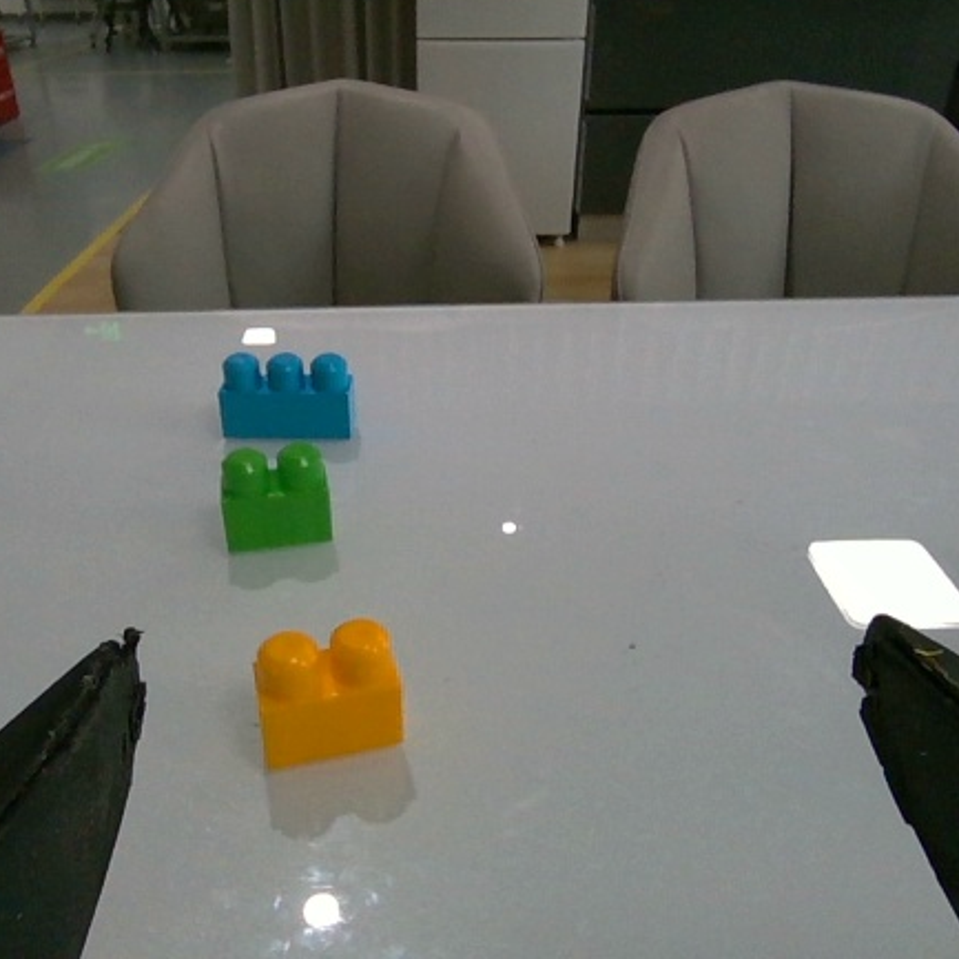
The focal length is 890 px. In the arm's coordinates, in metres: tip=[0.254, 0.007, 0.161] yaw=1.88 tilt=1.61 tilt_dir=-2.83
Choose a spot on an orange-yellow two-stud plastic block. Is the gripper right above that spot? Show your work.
Orange-yellow two-stud plastic block: at (331, 703)
Where the gripper would land: below the image
Offset right in the image ≈ -0.029 m
Offset up in the image ≈ 0.207 m
Image right, in the arm's axes = (cos(yaw), sin(yaw)) = (cos(1.88), sin(1.88)) = (-0.304, 0.953)
Image up, in the arm's axes = (-sin(yaw), cos(yaw)) = (-0.953, -0.304)
Move = offset right * image right + offset up * image up = -0.029 * (-0.304, 0.953) + 0.207 * (-0.953, -0.304) = (-0.188, -0.091) m
Goal = tip + move = (0.254, 0.007) + (-0.188, -0.091) = (0.066, -0.084) m
Distance to move = sqrt((-0.188)^2 + (-0.091)^2) = 0.209 m
Lined up (within 0.02 m)? 0.209 >= 0.02, so no
